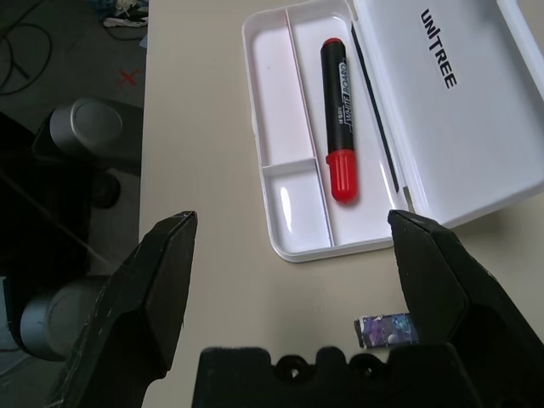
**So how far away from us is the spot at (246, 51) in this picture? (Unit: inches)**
10.2 inches

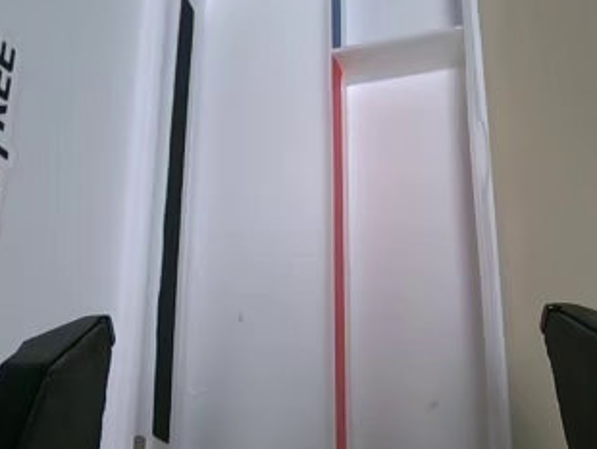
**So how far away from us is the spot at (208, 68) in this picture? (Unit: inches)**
9.1 inches

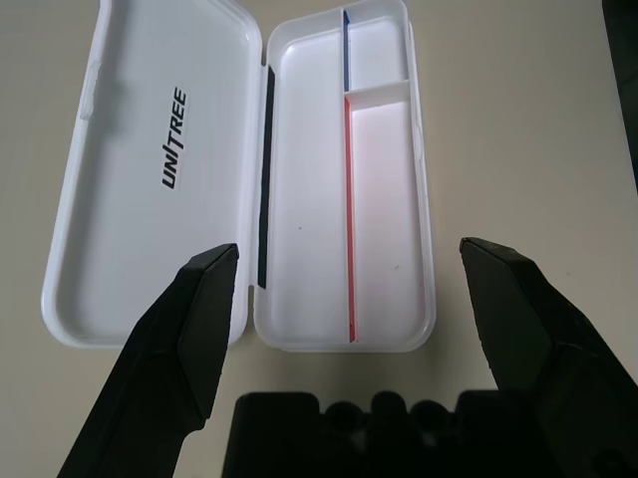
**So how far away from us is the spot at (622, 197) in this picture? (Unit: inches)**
6.7 inches

